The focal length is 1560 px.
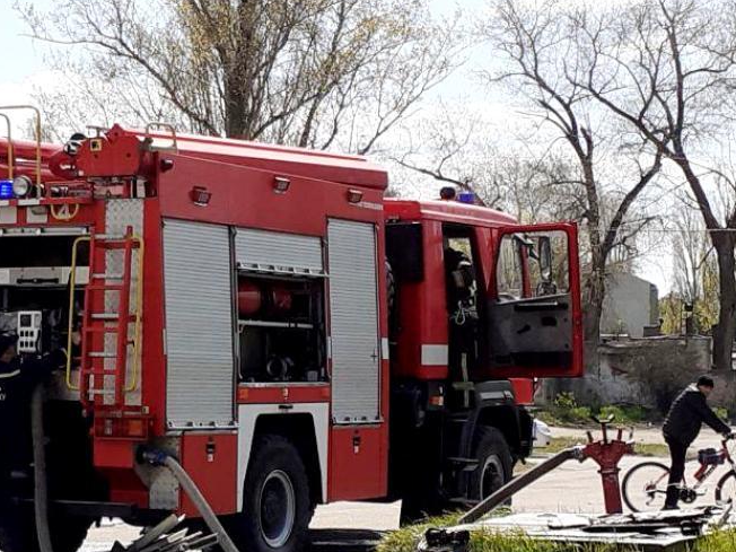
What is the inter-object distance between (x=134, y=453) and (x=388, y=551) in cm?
192

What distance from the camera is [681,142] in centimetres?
5081

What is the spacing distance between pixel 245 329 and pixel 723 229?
4017 centimetres

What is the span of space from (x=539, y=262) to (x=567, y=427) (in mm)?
28561

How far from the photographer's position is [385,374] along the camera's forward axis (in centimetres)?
1364

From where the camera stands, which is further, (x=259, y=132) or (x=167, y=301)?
(x=259, y=132)

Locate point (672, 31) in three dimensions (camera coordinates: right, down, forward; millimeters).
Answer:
(9647, -7768, 49920)

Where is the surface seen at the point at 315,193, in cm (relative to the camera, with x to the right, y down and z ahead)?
(-43, -68, 1291)

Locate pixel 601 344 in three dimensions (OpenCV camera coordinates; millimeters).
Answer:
(7454, 2203, 50126)

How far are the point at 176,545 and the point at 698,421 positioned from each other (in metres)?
7.94

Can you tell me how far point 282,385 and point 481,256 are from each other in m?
3.65

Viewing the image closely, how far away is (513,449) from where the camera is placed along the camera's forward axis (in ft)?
52.4

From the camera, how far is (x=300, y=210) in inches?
501

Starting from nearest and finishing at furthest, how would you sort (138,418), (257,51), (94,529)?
1. (138,418)
2. (94,529)
3. (257,51)

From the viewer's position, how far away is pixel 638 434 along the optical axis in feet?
141

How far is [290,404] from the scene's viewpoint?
12.4 metres

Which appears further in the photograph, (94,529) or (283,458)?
(94,529)

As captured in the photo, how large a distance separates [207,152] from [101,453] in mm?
2626

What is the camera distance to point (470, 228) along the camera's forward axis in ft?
50.1

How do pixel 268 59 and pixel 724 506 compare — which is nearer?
pixel 724 506

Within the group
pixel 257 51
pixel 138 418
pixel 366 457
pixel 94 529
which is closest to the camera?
pixel 138 418

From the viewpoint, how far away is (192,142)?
40.6 feet

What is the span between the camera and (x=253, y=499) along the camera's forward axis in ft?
39.4
